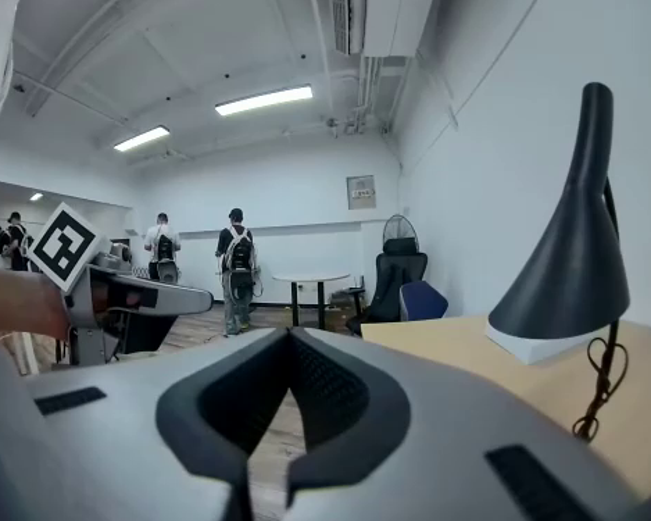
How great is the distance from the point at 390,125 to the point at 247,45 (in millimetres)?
2538

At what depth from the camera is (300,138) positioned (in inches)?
129.33

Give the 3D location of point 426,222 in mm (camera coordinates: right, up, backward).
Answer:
(1280, 437, -2520)

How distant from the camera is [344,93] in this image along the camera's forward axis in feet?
7.79

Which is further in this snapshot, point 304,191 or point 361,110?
point 304,191

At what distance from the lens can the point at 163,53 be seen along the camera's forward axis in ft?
4.06

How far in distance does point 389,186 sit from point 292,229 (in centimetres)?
178.2

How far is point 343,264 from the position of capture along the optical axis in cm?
345.4

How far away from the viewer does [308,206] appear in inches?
133.47

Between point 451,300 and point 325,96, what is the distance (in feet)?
10.08

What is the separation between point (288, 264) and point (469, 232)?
8.753 feet

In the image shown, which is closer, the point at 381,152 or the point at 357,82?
the point at 357,82

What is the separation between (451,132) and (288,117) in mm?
2515

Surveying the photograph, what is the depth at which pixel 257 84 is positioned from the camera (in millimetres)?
2118

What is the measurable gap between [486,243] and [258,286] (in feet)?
10.61

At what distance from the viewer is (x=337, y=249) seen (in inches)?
135.69

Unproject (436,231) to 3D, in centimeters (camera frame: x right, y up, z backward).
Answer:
(126.8, 29.8, -227.5)

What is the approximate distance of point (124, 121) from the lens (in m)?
2.06

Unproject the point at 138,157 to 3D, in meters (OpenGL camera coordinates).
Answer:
(-4.163, 2.178, -3.178)

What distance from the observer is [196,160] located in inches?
133.99
